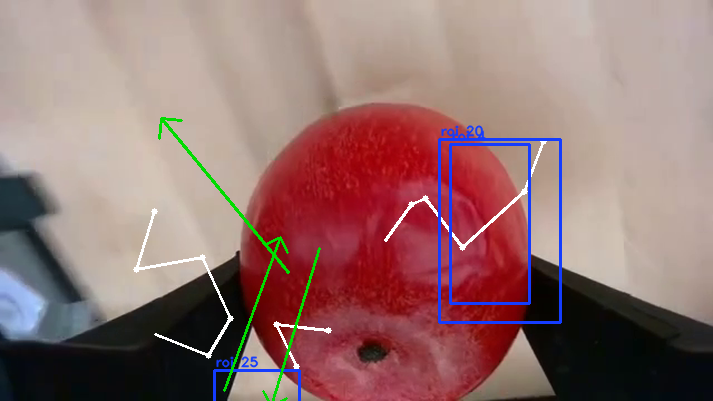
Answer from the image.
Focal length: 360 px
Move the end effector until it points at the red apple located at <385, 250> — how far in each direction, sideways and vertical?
Left 4 millimeters, then up 21 millimeters
